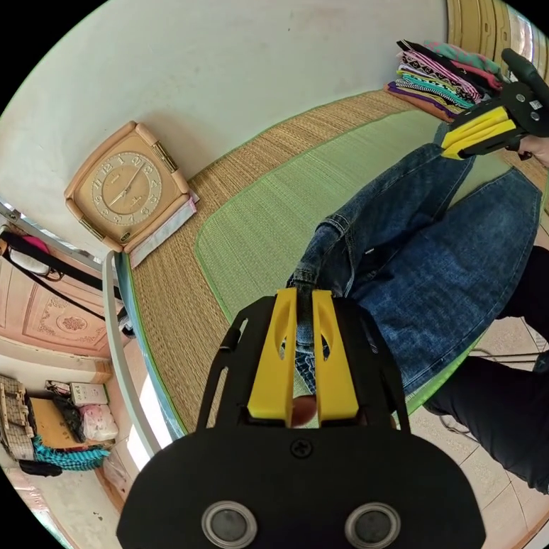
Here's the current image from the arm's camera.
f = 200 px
The distance from the camera to the blue jeans seen at (427, 264) is 36.0cm.
Of the point at (334, 164) and the point at (476, 326), nearest the camera position is the point at (476, 326).
In camera coordinates, the point at (463, 215) has a depth of 37.7cm.
